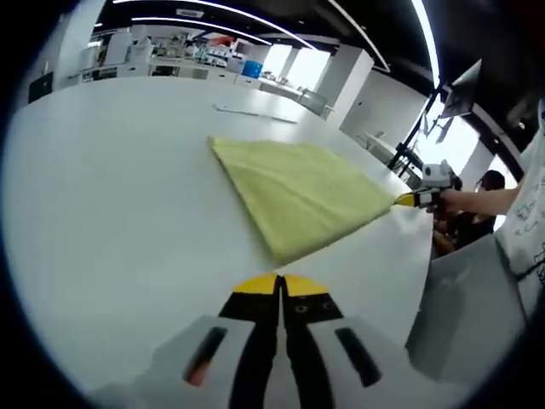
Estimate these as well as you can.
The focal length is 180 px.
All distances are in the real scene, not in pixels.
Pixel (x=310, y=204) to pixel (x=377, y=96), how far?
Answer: About 5.36 meters
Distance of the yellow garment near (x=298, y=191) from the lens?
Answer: About 0.24 meters
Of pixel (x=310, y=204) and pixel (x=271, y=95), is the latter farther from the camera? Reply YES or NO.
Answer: YES
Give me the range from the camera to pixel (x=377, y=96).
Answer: About 3.84 meters
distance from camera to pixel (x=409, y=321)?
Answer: About 0.13 meters
